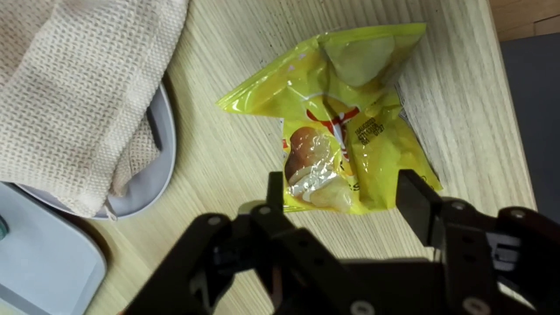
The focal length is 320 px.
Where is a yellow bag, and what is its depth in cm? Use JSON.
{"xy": [323, 88], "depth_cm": 18.6}
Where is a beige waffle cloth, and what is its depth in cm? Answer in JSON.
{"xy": [86, 48], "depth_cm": 23.0}
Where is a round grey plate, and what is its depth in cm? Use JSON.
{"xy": [148, 183], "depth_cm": 32.4}
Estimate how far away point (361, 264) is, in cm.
9.7
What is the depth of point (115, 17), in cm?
22.4
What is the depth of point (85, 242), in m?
0.40
